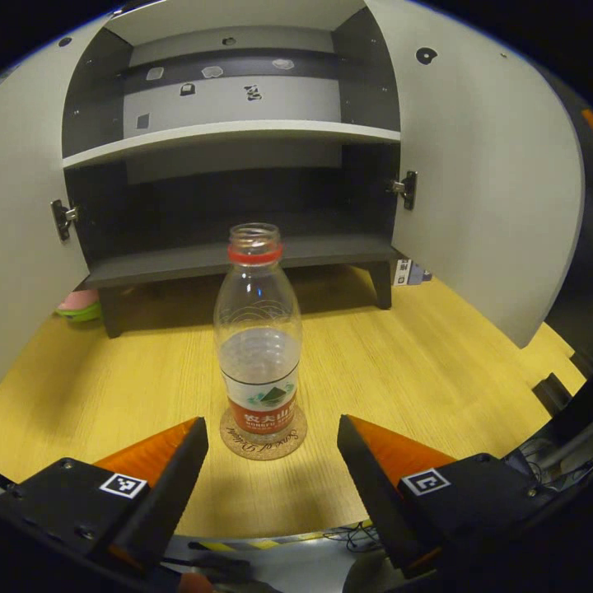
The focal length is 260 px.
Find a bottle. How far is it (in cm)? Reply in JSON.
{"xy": [257, 329], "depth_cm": 15.1}
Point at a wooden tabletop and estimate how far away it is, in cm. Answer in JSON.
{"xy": [403, 371], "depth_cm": 31.3}
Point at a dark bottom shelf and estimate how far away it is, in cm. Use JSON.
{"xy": [184, 259], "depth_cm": 35.4}
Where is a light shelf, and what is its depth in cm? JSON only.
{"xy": [231, 128], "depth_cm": 23.5}
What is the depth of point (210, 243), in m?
0.401
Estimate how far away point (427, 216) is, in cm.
26.4
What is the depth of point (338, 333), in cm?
38.5
